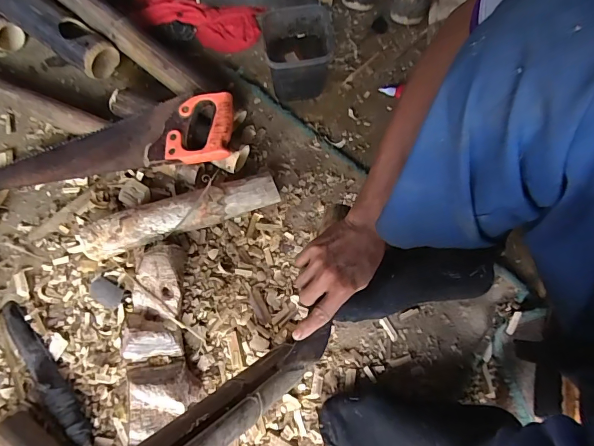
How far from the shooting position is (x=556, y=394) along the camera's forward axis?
1.697 ft

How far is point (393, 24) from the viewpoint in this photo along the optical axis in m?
0.79

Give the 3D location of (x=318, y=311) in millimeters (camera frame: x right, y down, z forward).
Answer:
(26, 112, 507)

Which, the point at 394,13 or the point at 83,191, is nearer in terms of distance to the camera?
the point at 83,191

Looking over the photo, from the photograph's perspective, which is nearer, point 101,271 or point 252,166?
point 101,271

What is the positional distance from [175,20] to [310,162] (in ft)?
1.29

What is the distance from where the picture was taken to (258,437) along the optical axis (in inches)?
21.73

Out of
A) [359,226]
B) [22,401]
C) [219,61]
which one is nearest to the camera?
[359,226]

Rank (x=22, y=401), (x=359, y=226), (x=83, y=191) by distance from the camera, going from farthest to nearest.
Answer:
(x=83, y=191) > (x=22, y=401) > (x=359, y=226)

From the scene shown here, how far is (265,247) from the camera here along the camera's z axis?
2.130ft

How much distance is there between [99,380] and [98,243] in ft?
0.67

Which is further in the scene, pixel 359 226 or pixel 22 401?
pixel 22 401

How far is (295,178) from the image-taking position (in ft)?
2.27

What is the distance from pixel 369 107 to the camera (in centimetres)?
74.3

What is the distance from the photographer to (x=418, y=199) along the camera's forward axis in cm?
38.2

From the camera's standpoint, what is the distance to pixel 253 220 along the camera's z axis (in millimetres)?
656

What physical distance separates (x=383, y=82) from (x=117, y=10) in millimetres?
527

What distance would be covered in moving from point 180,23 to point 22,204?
45.0 cm

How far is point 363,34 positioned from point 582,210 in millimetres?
649

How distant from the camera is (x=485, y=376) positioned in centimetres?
58.0

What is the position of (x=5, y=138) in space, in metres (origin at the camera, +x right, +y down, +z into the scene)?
(-0.548, -0.158, 0.716)

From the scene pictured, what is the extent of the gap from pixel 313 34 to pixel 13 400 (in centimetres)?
76.0

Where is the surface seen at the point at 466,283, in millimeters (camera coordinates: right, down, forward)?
(223, 79, 542)
